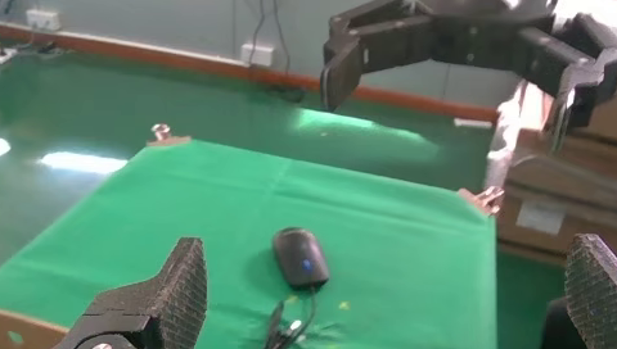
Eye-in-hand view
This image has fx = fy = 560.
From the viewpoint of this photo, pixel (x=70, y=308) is 62.7 centimeters away.
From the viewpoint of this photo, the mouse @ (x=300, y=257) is 68.4 centimeters away.
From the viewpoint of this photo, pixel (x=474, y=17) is 30.5 centimeters away.
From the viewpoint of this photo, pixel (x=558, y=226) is 179.1 centimeters away.
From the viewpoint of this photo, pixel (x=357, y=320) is 62.6 centimeters away.
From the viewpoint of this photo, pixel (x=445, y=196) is 87.1 centimeters away.
